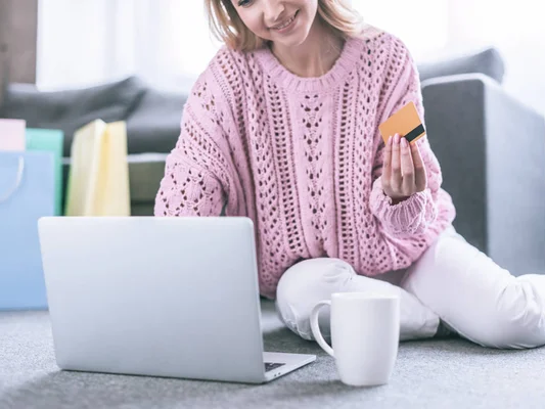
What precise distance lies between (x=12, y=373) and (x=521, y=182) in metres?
1.24

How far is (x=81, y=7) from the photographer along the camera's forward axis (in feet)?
9.35

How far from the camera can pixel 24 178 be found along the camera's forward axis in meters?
1.74

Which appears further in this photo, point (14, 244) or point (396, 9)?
point (396, 9)

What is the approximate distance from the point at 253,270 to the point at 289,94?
530mm

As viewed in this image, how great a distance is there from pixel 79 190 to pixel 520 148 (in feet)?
3.86

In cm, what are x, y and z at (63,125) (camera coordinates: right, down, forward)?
(-73, -28, 247)

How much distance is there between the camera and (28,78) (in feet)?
9.38

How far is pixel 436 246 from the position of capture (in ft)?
4.02

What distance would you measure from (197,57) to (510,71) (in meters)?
1.18

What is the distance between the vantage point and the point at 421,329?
3.80 feet

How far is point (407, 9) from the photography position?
2.27 meters

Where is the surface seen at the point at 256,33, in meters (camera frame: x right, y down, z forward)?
(-0.03, -0.27, 1.13)

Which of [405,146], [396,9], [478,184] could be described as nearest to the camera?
[405,146]

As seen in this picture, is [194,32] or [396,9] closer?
[396,9]

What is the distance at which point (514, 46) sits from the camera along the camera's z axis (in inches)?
83.1

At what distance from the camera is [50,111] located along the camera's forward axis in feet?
8.19

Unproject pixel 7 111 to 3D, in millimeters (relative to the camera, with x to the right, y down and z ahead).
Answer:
(-932, -326, 2477)

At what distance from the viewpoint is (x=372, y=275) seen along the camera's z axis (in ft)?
4.06

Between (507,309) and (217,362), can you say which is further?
(507,309)

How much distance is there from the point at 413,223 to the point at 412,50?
1.30 metres

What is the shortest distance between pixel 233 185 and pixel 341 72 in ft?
0.88

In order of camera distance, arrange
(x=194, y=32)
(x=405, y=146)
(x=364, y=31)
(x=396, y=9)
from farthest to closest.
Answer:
(x=194, y=32) > (x=396, y=9) > (x=364, y=31) > (x=405, y=146)
